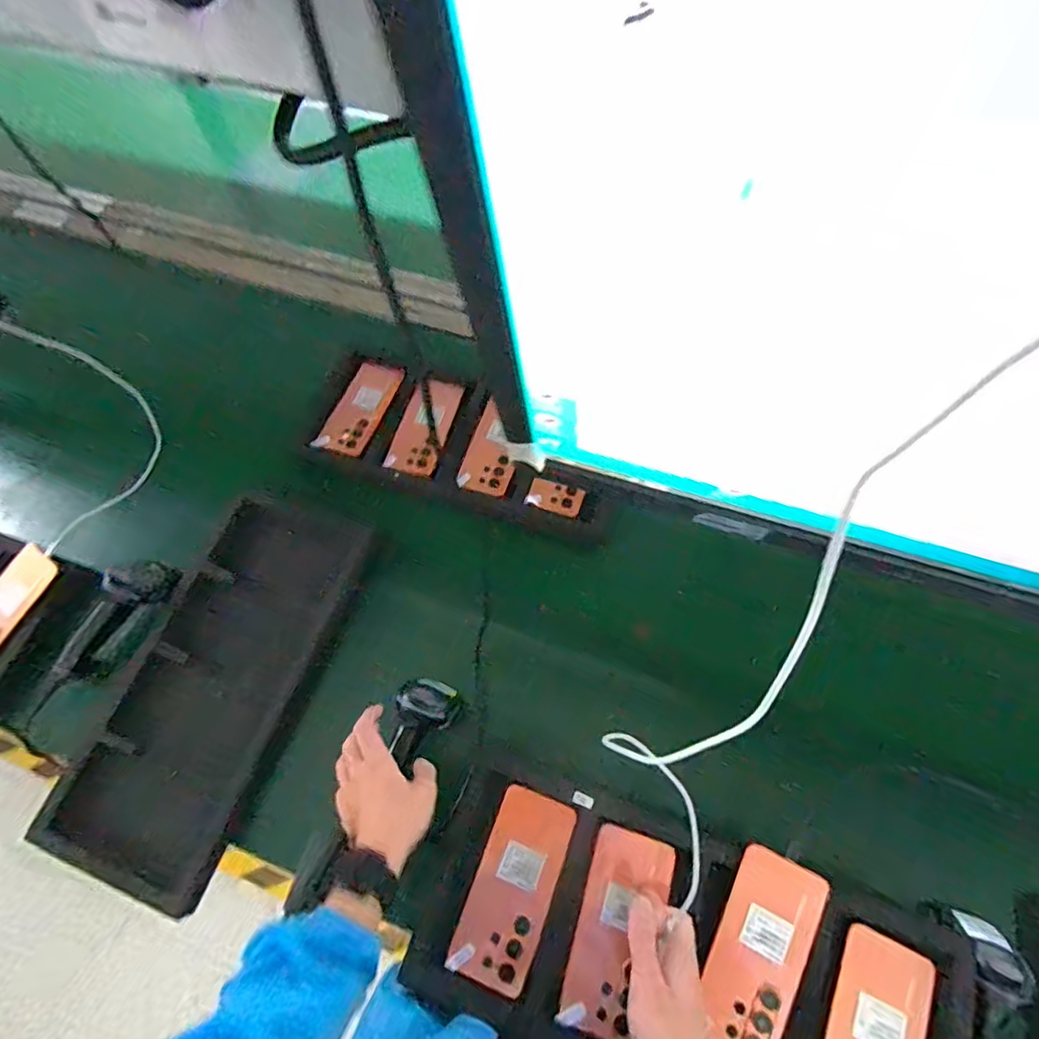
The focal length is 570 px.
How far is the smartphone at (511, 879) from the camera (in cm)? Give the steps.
Opposite edges: (546, 796), (479, 985)
Real size parallel to the image plane ≈ 20.2 cm
Size in pixels = √((546 − 479)² + (985 − 796)²) = 201 px
Depth = focal length × real size ÷ size in pixels = 570 × 20.2 ÷ 201 = 57.3 cm
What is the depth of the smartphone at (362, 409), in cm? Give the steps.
Opposite edges: (389, 366), (333, 453)
Real size parallel to the image plane ≈ 16.5 cm
Size in pixels = √((389 − 333)² + (453 − 366)²) = 103 px
Depth = focal length × real size ÷ size in pixels = 570 × 16.5 ÷ 103 = 91.3 cm
